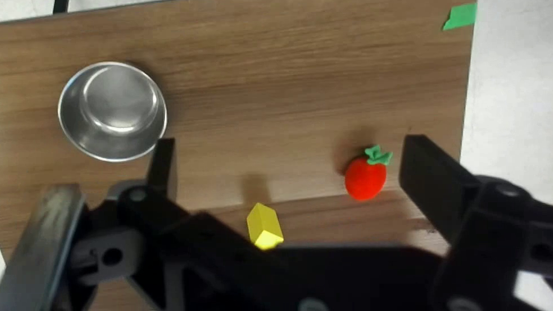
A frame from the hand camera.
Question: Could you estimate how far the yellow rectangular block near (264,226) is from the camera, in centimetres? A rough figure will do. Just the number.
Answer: 52

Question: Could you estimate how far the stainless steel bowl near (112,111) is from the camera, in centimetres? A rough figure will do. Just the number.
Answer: 51

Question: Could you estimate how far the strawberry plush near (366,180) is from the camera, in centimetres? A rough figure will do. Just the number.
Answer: 52

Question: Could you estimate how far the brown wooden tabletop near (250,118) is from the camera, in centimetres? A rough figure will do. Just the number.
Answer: 52

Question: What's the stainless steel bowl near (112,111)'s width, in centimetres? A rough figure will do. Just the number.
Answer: 12

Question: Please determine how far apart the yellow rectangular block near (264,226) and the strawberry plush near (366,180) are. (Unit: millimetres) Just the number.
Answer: 140

